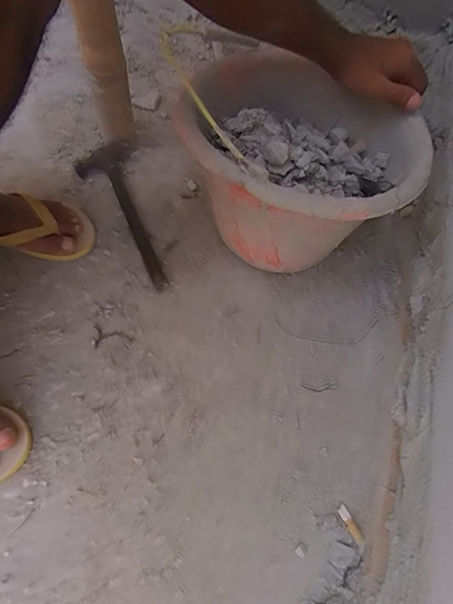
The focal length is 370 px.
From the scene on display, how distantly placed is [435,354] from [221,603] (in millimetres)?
346

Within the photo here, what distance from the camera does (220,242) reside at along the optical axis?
1.935 ft

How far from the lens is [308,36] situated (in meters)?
0.42

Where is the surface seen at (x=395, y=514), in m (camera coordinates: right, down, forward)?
(0.171, 0.214, 0.378)

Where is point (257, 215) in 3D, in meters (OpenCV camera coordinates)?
(0.037, -0.102, 0.444)

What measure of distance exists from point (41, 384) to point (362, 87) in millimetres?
556

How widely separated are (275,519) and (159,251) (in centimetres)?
39.9

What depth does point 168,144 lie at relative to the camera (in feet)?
2.23

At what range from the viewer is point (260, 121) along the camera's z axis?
1.540ft

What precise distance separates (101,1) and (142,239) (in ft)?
1.01

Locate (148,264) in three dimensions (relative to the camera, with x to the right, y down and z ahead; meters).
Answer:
(-0.118, -0.057, 0.567)

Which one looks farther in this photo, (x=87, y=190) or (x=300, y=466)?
(x=87, y=190)

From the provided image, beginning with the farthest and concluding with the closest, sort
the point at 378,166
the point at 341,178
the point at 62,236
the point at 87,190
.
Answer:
the point at 87,190 > the point at 62,236 > the point at 378,166 > the point at 341,178

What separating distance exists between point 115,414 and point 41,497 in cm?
11.9

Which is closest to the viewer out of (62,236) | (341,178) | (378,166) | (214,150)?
(214,150)

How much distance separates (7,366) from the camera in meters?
0.50

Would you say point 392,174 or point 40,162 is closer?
point 392,174

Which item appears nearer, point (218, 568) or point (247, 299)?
point (218, 568)

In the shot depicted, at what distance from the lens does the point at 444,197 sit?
495mm

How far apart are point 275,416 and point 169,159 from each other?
47.2 centimetres

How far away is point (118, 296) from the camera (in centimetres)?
55.3

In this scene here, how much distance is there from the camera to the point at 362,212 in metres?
0.38

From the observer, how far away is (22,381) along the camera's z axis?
0.49 meters
